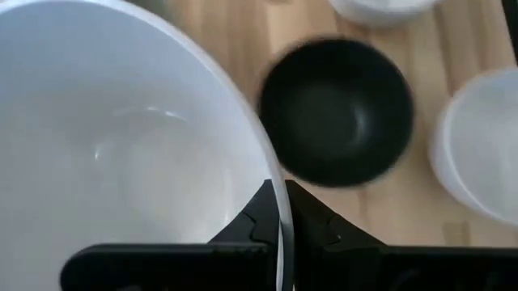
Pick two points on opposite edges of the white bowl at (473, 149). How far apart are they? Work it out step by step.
Physical span ≈ 12.6 cm
Edge pixels: (473, 80), (473, 209)
Span in pixels = 209 - 80 = 129 px
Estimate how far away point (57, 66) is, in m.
0.126
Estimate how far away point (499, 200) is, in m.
0.272
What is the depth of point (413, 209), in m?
0.305
